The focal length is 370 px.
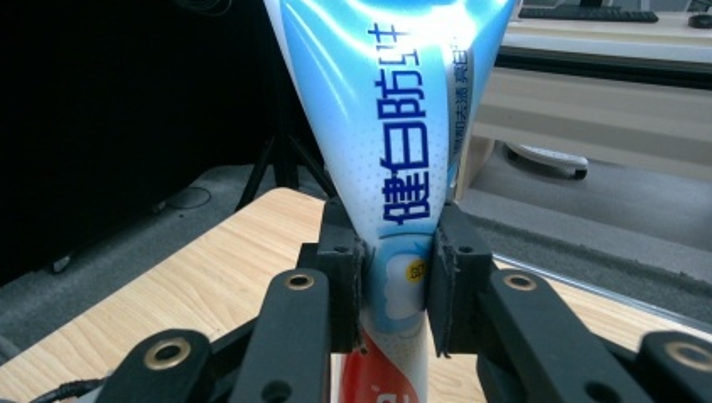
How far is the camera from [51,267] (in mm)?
1294

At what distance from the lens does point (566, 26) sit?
136.4 centimetres

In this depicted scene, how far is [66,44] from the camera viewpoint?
41.90 inches

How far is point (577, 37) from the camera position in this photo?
119.6cm

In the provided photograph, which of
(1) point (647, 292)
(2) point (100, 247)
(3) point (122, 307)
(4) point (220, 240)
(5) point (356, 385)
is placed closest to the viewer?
(5) point (356, 385)

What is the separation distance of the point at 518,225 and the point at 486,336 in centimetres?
160.3

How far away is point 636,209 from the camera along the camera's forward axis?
5.254ft

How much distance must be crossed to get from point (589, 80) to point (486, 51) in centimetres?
142.6

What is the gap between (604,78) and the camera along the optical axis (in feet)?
3.936

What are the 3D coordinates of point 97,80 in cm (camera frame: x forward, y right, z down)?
(116.8, -83.3, -39.1)

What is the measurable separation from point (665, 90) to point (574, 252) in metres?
0.613

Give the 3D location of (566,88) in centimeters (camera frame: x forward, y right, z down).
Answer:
(127.2, 73.3, -39.5)

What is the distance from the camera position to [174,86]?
55.61 inches

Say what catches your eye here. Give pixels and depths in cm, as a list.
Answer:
- upright blue-and-white toothpaste tube (382, 125): 7.6 cm

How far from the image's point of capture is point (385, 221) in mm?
81

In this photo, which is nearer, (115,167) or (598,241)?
(115,167)

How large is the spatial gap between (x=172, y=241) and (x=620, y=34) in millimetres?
1809

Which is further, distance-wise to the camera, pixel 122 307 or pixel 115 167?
pixel 115 167
